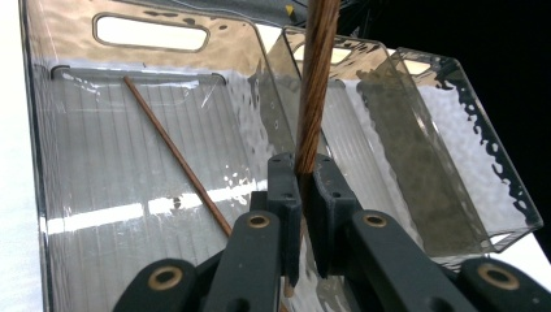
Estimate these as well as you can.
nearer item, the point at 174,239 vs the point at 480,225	The point at 174,239.
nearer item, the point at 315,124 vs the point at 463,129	The point at 315,124.
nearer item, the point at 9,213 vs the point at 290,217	The point at 290,217.
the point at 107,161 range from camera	21.4 centimeters.
